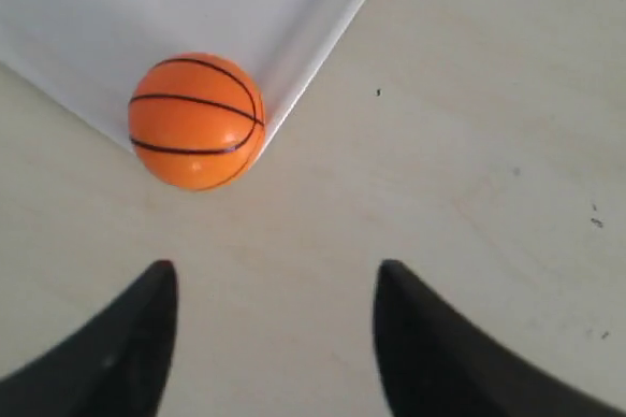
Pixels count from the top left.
For reaching the tray at x=78, y=5, does the orange ball at x=198, y=115 go up or down in the picture?
Up
Pretend the robot grabs the orange ball at x=198, y=115 and brings it to the tray at x=78, y=5. Does the gripper carry it left or right in the frame?
Left
